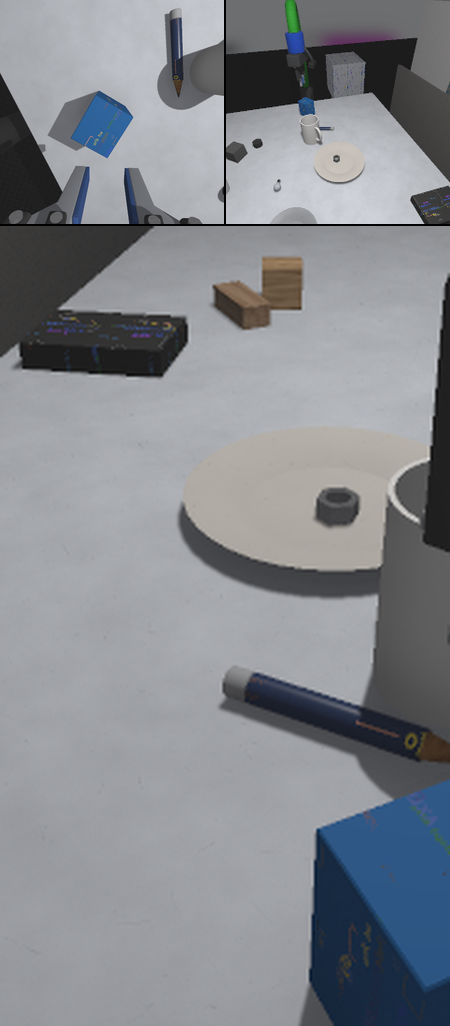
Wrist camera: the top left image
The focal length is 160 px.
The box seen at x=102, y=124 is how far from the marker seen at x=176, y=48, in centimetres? Around 17 centimetres, point to point.
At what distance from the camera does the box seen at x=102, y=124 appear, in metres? Maybe 0.19 metres.
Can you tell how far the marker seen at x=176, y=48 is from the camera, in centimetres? It's 25 centimetres away.
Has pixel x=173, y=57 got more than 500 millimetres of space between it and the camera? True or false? False
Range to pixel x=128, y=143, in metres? Close to 0.29 metres.
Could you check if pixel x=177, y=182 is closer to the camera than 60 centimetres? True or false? True
